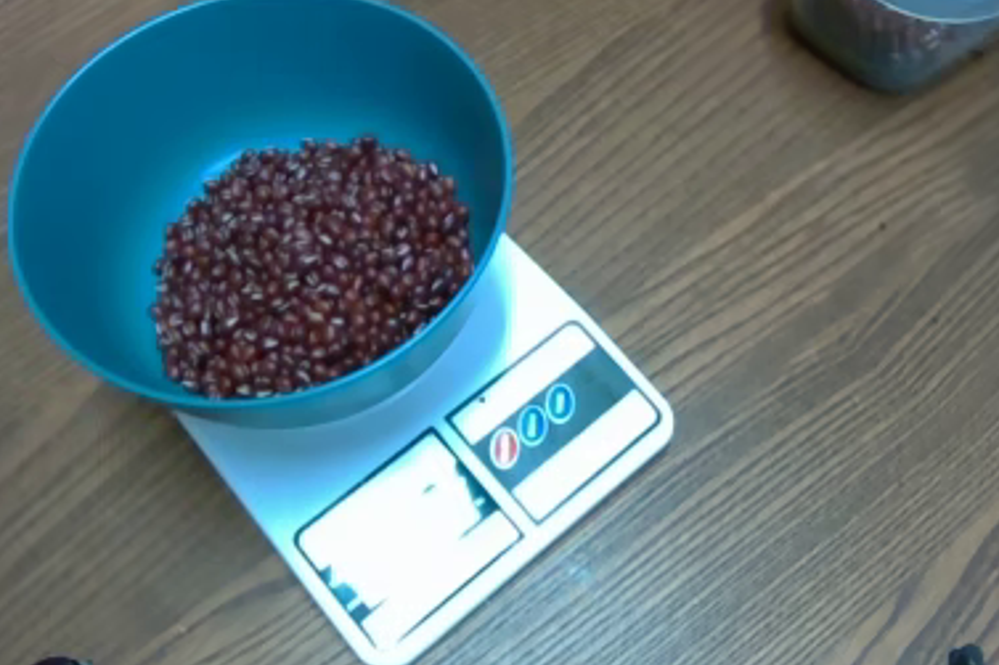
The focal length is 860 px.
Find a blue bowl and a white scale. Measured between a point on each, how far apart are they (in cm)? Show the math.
Blue bowl: pixel (271, 67), depth ≈ 33.9 cm
White scale: pixel (414, 496), depth ≈ 32.7 cm
Difference in the image plane ≈ 17.8 cm
Depth difference = 33.9 - 32.7 = 1.2 cm
Straight-line distance = sqrt(difference in the image plane^2 + depth difference^2) = sqrt(17.8^2 + 1.2^2) = 17.8 cm
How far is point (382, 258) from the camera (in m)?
0.327
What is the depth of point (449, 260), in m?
0.327
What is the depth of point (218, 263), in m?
0.335
